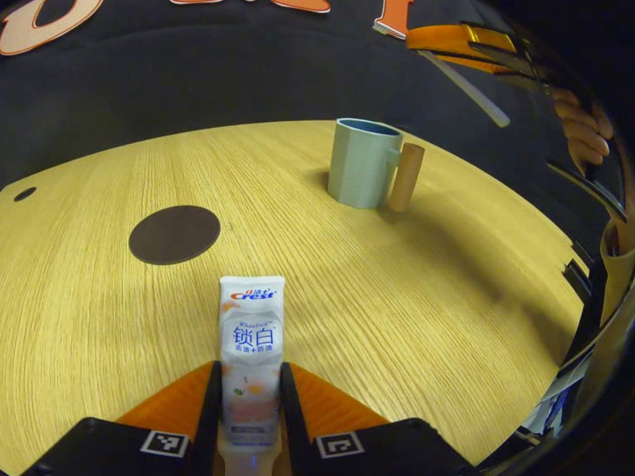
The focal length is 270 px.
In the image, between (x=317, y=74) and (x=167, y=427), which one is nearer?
(x=167, y=427)

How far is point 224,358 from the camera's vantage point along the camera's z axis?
115mm

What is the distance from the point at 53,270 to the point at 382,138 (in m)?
0.388

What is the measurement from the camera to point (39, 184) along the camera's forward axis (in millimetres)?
295

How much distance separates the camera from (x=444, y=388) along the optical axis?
15.5 cm

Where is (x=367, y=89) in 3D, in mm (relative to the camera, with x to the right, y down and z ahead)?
(187, -513, 683)

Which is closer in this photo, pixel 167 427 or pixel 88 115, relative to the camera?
pixel 167 427

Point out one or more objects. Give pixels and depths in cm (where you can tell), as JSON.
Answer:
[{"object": "toothpaste", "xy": [252, 356], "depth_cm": 11.8}, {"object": "toothbrush", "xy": [465, 86]}, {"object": "wooden counter", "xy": [56, 323], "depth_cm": 12.2}, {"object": "coaster", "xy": [174, 234], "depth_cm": 23.9}, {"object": "cup", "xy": [362, 163], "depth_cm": 29.2}]

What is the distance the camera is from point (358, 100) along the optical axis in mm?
701

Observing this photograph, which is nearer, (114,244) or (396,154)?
(114,244)

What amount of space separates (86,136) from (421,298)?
689 mm

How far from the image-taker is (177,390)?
0.088 meters

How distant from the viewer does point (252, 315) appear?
0.130 meters

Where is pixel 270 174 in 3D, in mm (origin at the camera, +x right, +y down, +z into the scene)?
(-66, -108, 376)

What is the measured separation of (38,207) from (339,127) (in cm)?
47.5

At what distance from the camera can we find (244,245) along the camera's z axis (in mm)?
244

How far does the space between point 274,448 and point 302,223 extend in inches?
9.45

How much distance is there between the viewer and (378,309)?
0.209m
